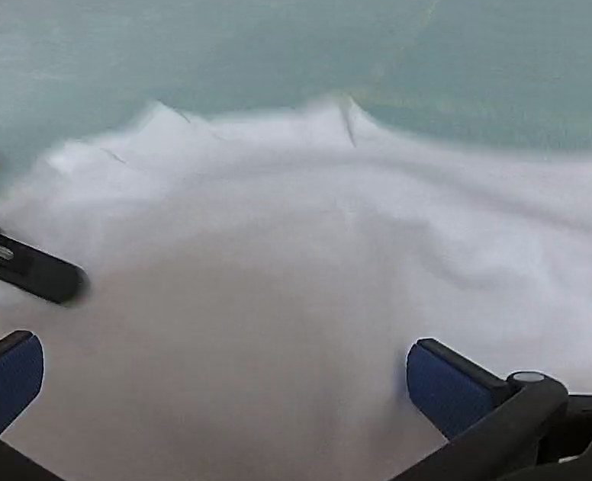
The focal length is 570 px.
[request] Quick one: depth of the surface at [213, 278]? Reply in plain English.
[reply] 0.214m from the camera.
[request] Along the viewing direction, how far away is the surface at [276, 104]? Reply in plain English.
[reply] Roughly 0.324m.
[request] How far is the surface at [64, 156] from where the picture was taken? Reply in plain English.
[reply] Somewhere near 0.305m.
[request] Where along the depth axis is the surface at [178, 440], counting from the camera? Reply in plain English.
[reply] Somewhere near 0.163m.
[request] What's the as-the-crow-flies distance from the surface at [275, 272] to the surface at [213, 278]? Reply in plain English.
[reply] Estimated: 0.023m.
